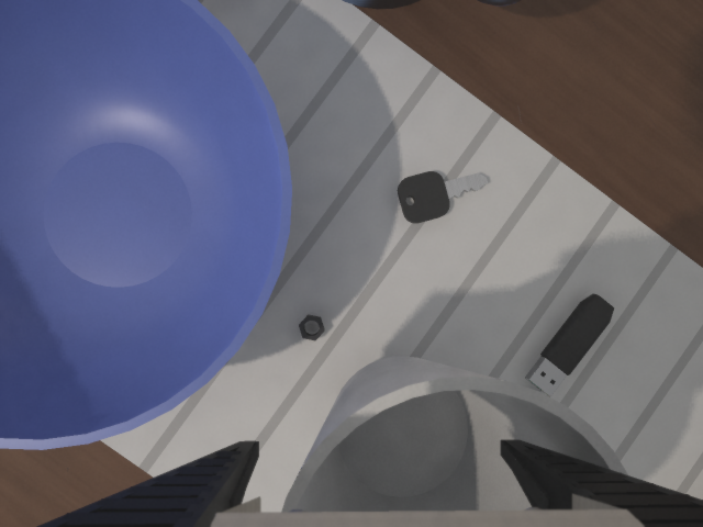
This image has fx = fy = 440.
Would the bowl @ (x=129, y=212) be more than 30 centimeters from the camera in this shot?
No

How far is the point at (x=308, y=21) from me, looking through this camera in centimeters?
~18.9 centimeters

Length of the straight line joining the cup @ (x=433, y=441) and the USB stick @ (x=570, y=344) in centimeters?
~7.1 centimeters

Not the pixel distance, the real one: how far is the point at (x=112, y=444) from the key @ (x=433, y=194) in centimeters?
~17.0 centimeters

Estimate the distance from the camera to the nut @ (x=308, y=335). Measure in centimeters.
~18.3 centimeters

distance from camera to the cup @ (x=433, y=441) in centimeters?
~18.6 centimeters

